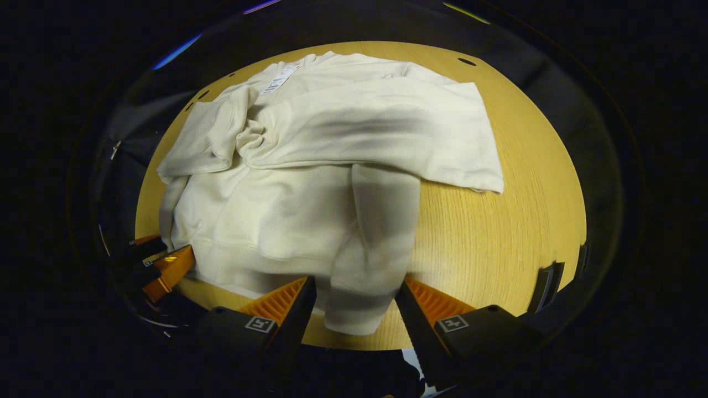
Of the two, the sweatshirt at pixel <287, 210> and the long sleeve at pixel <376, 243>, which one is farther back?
sweatshirt
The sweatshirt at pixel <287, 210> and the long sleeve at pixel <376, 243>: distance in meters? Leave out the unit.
0.084
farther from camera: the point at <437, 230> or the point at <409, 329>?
point at <437, 230>
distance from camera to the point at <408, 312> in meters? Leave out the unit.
0.097
